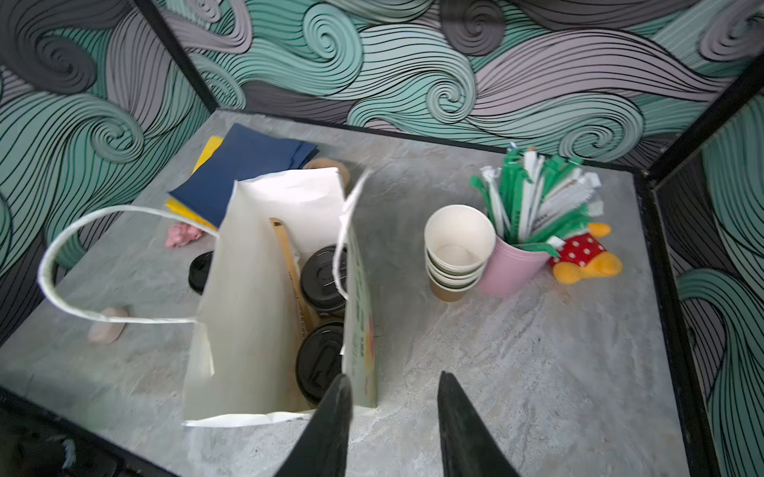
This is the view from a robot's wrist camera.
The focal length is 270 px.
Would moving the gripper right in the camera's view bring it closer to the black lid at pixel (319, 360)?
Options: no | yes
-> no
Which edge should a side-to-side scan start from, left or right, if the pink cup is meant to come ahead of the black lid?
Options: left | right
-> right
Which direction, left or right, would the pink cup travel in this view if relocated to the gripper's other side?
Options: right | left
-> left
